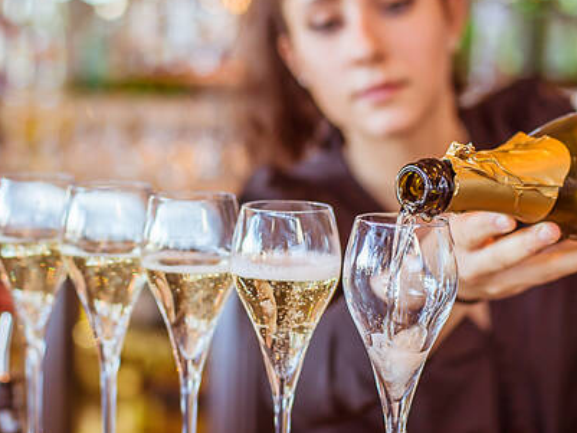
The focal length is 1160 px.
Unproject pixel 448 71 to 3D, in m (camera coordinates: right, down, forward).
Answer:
(0.24, -0.22, 1.73)

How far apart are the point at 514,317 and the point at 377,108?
37cm

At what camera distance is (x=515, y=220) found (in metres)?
1.04

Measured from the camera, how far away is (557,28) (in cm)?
336

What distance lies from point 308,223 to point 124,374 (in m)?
2.32

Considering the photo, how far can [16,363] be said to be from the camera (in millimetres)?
3206

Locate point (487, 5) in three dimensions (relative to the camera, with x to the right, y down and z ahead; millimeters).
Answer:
(560, -597, 3298)

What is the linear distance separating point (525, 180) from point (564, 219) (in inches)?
3.4

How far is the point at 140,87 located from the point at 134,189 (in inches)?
95.3

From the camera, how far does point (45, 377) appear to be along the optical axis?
9.41 ft

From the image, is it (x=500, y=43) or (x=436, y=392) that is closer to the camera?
(x=436, y=392)

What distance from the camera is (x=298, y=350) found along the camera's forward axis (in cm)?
93

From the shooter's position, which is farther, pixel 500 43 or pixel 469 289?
pixel 500 43

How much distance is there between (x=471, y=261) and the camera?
3.46 ft

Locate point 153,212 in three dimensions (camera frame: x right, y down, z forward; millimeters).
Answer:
(-111, -4, 949)

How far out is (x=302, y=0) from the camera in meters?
1.54

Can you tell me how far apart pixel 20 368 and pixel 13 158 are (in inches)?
26.9

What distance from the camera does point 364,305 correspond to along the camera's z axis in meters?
0.85

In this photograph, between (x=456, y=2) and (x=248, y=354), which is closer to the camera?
(x=456, y=2)

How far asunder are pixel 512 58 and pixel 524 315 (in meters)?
1.80

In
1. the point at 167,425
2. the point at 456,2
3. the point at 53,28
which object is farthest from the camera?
the point at 53,28

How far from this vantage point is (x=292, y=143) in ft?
6.35

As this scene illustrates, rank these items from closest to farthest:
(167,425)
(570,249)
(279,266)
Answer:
1. (279,266)
2. (570,249)
3. (167,425)
